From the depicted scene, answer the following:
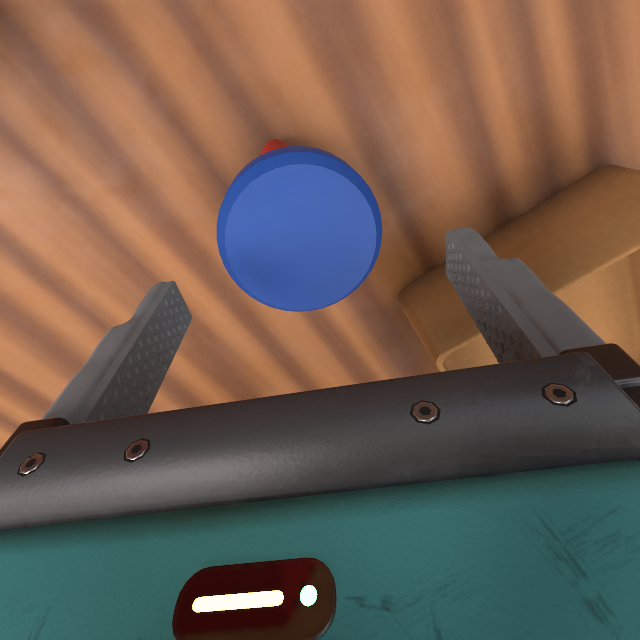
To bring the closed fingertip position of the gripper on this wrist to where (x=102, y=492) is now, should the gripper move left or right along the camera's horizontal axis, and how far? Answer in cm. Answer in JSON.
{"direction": "left", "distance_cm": 3.1}

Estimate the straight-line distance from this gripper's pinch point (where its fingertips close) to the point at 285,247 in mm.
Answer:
47

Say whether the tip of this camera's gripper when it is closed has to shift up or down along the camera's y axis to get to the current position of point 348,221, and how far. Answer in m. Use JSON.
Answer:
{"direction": "up", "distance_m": 0.033}

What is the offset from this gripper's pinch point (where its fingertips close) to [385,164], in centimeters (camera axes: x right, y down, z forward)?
(4.9, -8.7, 9.4)

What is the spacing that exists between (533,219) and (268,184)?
0.198 m

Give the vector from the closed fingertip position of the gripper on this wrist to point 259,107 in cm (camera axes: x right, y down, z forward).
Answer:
(-3.3, -11.1, 6.8)

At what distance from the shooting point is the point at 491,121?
23.9 cm

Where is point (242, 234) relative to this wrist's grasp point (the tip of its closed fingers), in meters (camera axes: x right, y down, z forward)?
(-0.035, -0.026, 0.034)

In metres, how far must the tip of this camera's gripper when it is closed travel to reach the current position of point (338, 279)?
0.056

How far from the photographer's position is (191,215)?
0.818 feet

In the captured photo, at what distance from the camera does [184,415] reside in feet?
0.226

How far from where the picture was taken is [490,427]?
0.055 metres

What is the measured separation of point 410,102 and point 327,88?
0.053 m

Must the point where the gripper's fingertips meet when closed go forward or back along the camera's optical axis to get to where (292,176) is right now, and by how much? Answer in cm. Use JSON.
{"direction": "forward", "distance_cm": 2.2}

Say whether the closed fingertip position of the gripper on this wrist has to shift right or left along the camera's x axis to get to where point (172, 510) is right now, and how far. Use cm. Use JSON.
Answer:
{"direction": "left", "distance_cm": 1.9}

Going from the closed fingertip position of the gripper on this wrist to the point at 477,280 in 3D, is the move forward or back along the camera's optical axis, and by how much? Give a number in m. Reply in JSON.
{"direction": "back", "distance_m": 0.039}

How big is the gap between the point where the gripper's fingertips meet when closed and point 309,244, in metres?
0.046

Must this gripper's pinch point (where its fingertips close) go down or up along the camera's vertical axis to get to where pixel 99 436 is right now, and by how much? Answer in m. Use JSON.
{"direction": "down", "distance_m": 0.040}

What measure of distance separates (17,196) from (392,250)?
0.836ft

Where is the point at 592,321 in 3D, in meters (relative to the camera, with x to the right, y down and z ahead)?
(0.252, 0.001, 0.336)
